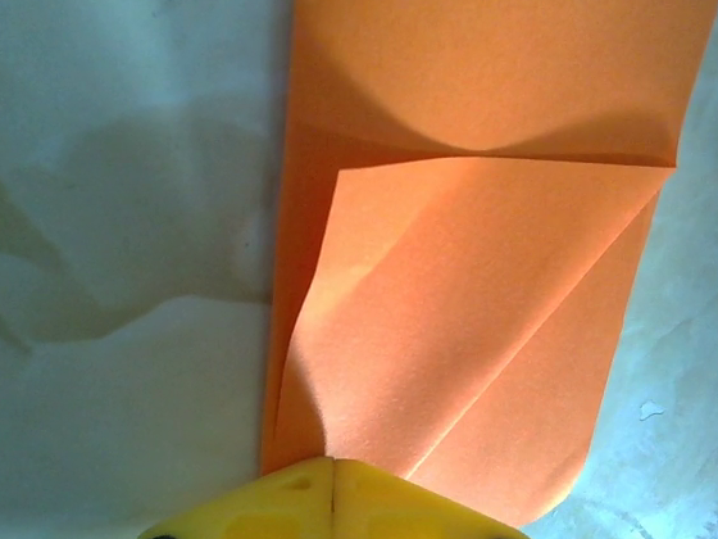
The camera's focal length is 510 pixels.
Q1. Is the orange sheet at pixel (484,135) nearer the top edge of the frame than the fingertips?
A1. Yes.

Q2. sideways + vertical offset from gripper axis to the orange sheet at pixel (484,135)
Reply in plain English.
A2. I'd say 2.5 centimeters to the right and 6.0 centimeters up.

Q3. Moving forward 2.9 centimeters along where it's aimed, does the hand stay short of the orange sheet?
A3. No.

